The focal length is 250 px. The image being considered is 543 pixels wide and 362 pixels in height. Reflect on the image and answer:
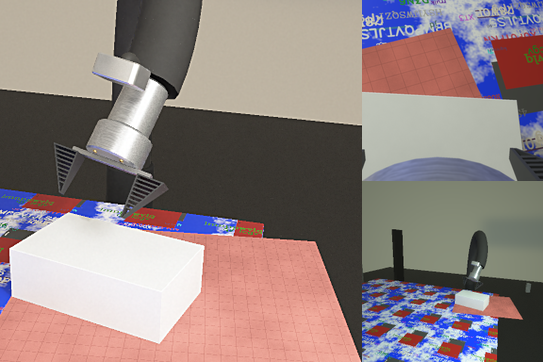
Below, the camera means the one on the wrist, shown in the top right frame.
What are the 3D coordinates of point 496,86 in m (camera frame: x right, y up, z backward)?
(0.049, 0.004, -0.288)

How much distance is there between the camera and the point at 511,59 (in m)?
0.305

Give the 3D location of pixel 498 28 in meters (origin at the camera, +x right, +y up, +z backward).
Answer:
(0.057, 0.078, -0.318)

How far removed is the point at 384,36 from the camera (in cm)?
28.1

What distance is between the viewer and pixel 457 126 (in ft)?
0.636

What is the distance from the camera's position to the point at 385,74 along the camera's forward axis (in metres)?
0.264

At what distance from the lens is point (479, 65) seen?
293mm

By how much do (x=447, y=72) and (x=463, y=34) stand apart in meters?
0.057

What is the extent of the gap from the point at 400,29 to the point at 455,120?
14.6 cm

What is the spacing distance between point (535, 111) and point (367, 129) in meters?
0.188

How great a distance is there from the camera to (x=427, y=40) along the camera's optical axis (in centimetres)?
29.0

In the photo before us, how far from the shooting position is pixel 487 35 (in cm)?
31.1

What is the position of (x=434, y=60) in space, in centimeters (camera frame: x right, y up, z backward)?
(-2.1, 3.4, -28.2)

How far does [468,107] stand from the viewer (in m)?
0.201

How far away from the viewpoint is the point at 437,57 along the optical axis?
0.285 meters
